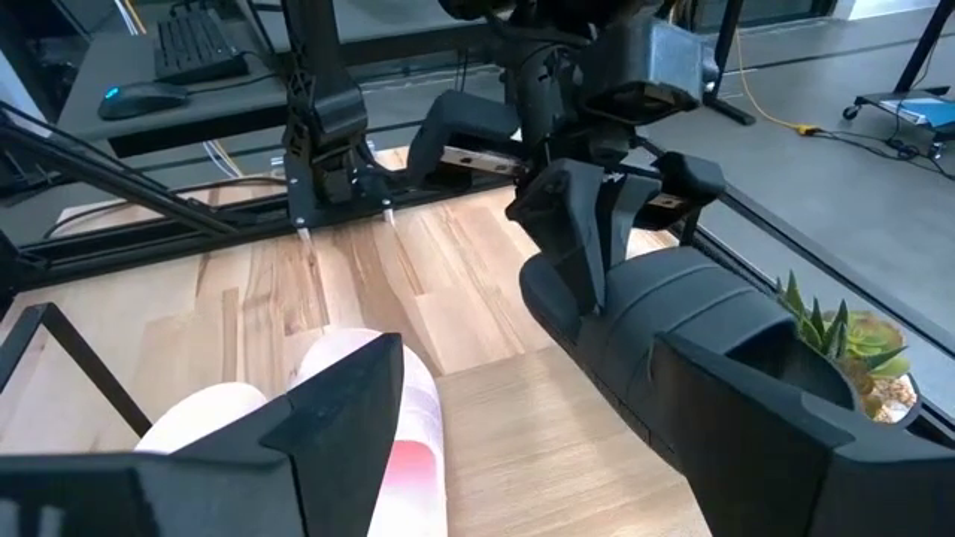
- If the pink slide at (x=412, y=497) were pushed directly away from the plant at (x=851, y=336), would it move to the right or left in the image?
- Left
- If the plant at (x=851, y=336) were in the middle of the frame, which direction, right or left, would the camera turn to put the pink slide at (x=412, y=497) there instead?
- Left
